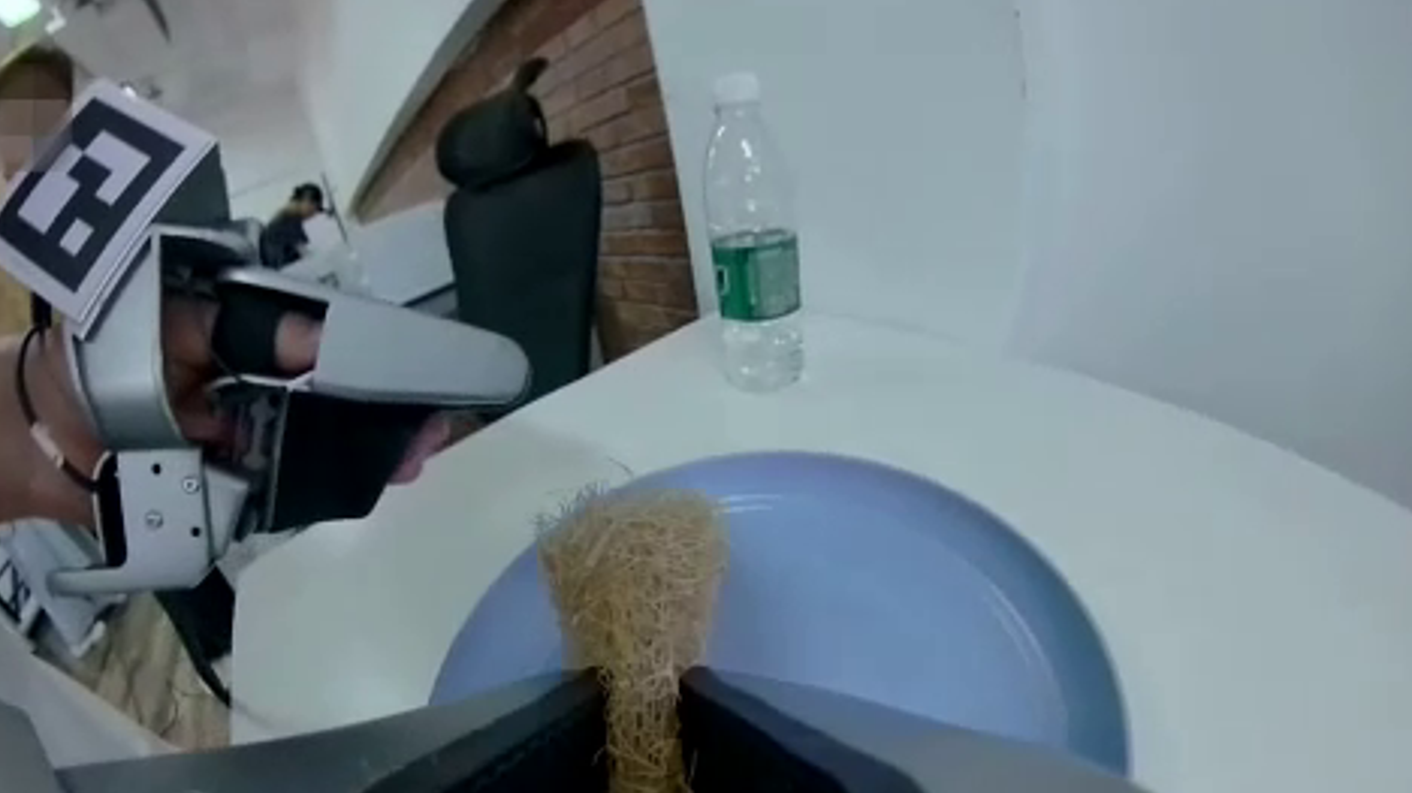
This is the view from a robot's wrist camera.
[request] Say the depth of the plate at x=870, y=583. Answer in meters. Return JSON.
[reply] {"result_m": 0.192}
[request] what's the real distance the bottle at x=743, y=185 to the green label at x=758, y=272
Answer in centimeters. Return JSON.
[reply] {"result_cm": 6.1}
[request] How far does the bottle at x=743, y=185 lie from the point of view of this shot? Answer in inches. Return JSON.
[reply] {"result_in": 11.1}
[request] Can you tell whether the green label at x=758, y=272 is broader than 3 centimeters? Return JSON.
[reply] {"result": true}
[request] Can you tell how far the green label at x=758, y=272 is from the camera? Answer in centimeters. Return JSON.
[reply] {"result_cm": 29.9}
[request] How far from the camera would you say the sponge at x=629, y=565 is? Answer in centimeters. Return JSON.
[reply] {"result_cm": 10.1}
